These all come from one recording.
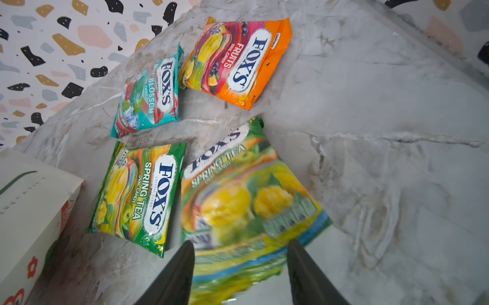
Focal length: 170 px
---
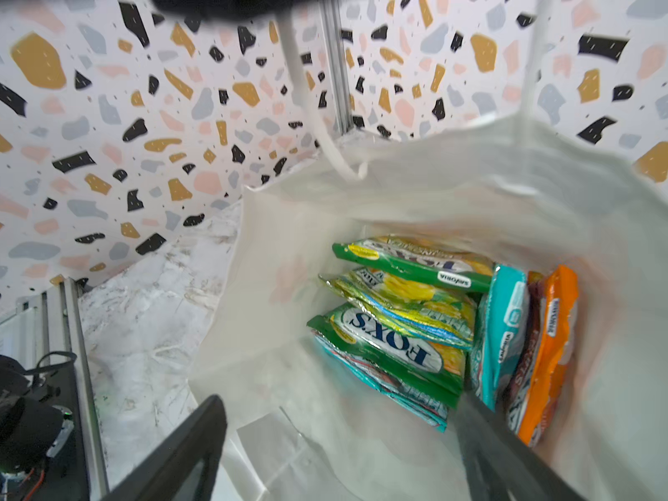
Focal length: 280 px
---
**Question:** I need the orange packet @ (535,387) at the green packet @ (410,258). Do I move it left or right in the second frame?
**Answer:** left

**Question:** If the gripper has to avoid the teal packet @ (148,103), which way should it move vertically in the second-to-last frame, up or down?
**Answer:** down

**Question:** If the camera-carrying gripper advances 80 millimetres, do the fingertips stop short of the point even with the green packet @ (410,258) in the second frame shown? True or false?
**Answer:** true

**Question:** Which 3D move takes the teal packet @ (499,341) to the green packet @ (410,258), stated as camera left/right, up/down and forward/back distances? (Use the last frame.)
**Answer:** left by 54 millimetres / up by 54 millimetres / forward by 39 millimetres

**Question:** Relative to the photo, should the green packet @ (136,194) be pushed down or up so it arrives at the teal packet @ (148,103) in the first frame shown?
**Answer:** up

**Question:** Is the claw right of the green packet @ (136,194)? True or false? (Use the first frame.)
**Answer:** true

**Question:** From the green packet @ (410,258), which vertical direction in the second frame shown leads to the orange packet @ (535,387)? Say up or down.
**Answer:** down

